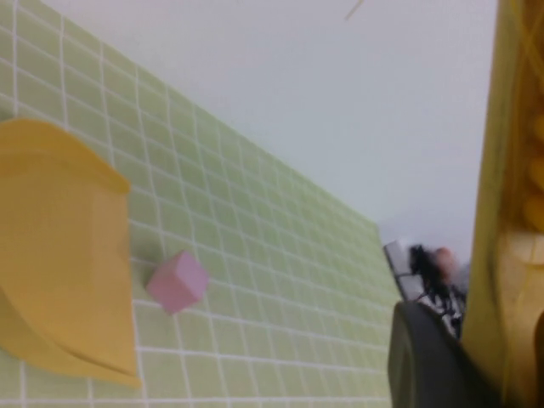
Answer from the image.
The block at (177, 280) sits 42.8 cm from the camera.
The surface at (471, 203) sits 109.6 cm from the camera.
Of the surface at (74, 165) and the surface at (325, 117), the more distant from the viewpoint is the surface at (325, 117).
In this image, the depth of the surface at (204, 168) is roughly 62.3 cm.
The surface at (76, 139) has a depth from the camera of 43.4 cm.
